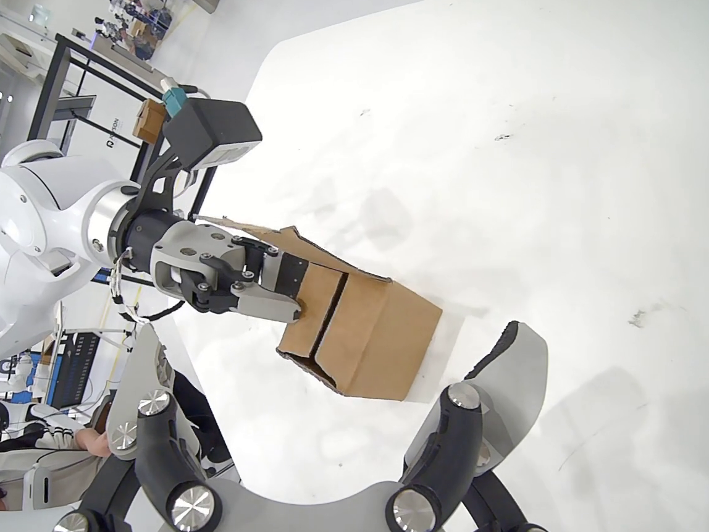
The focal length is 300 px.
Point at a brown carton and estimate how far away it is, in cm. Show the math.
Pixel: (148, 126)
Opposite edges: (143, 140), (156, 101)
Size in the image = √((156 - 143)² + (140 - 101)²) = 41 px
True size ≈ 15.6 cm
Depth = focal length · true size / size in the image = 300 · 15.6 / 41 = 114.1 cm
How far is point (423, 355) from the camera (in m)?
0.23
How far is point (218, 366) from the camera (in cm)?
47.7
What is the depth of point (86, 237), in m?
0.23
